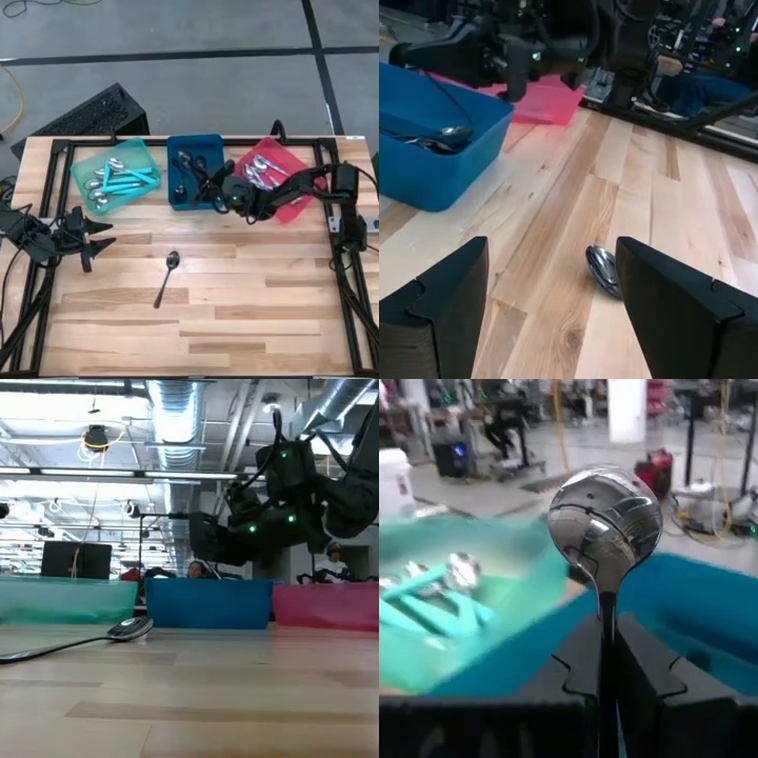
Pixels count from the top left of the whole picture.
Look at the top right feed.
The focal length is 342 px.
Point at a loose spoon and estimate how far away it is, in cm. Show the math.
Pixel: (604, 269)
Edge pixels: (596, 244), (613, 296)
Apparent size = √((613 − 596)² + (296 − 244)²) = 55 px
True size ≈ 4.6 cm
Distance from the camera = focal length × true size ÷ apparent size = 342 × 4.6 ÷ 55 = 28.6 cm
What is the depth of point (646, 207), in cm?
42.1
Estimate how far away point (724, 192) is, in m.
0.510
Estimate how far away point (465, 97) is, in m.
0.430
